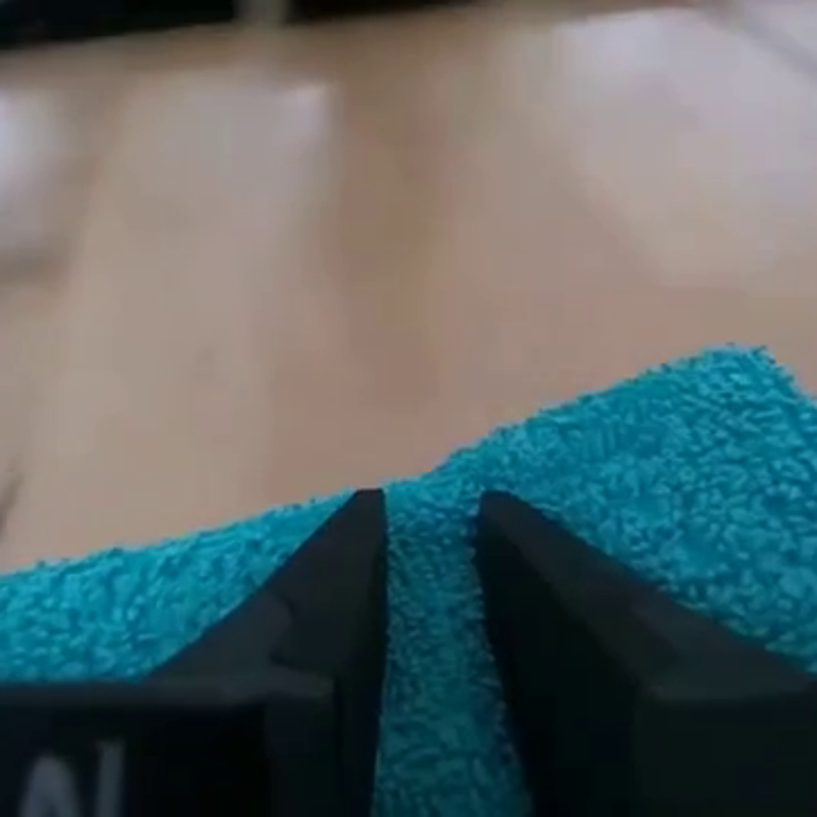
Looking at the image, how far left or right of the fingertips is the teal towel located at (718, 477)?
Right 3.9 cm.
